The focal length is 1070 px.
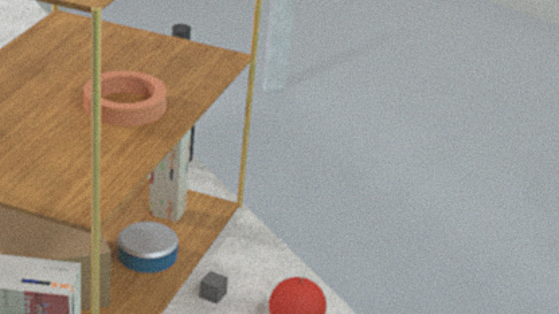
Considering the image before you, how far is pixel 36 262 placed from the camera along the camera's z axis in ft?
3.695

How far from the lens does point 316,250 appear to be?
2971mm

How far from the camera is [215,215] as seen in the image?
1611mm

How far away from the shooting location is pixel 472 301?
9.328ft

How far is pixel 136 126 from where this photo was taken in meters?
1.313

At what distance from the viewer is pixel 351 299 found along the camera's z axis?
2.795m
